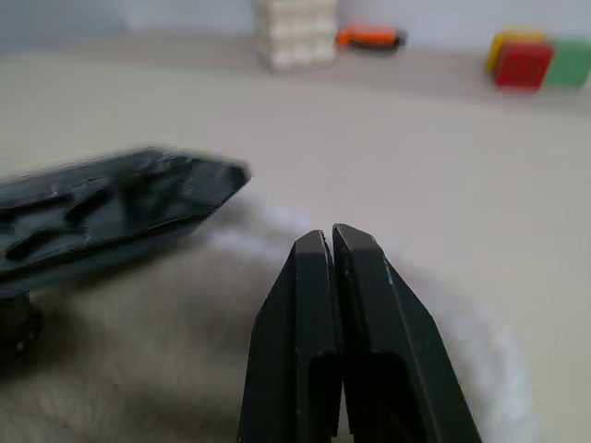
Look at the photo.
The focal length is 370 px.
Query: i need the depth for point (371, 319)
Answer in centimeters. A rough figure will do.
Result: 6
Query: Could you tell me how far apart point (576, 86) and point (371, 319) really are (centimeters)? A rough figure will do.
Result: 41
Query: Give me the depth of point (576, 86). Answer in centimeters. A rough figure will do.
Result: 34
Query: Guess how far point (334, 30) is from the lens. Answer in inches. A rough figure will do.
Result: 18
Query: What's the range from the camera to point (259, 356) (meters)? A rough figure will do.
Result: 0.06
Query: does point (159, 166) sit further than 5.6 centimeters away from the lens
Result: yes
